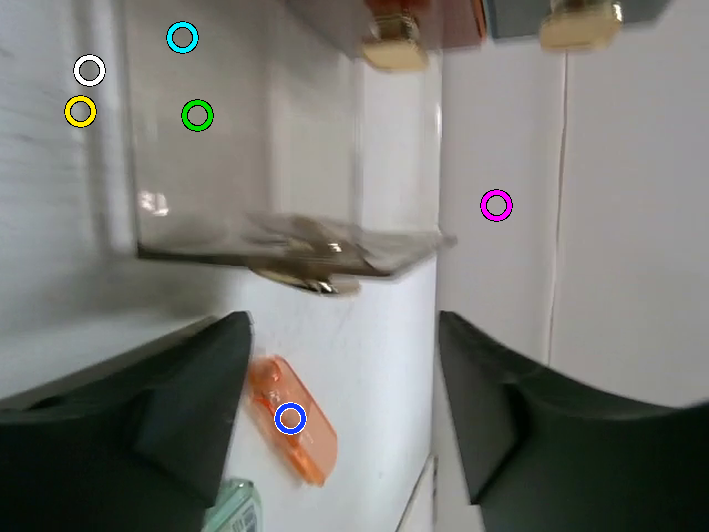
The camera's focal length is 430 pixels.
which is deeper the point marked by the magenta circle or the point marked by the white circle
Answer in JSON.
{"estimate": "point marked by the magenta circle"}
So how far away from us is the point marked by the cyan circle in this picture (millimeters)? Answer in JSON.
{"estimate_mm": 125}
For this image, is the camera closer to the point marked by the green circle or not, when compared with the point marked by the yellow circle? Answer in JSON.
{"estimate": false}
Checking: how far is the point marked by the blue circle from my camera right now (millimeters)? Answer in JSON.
{"estimate_mm": 177}
